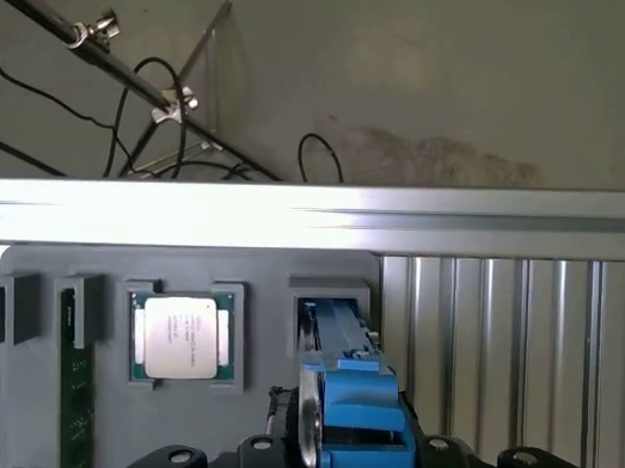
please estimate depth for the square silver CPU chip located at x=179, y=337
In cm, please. 23.8 centimeters
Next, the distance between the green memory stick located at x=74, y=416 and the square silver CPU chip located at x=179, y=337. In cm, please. 6.7 centimeters
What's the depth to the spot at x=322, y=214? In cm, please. 25.8 centimeters
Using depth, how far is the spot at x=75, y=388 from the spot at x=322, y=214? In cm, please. 15.6 centimeters
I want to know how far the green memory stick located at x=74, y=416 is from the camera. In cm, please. 23.6 centimeters
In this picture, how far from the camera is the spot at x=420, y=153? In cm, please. 110.1 centimeters
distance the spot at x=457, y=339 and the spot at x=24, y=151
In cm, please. 117.0 centimeters
